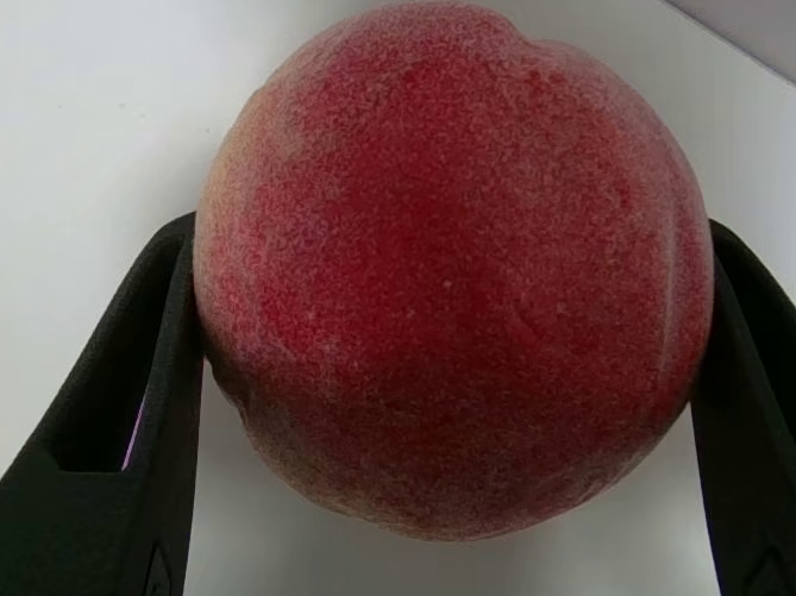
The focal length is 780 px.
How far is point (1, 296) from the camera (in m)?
0.170
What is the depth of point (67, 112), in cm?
17.8
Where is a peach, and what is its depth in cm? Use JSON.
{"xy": [453, 237], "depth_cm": 9.1}
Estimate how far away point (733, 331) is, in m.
0.104
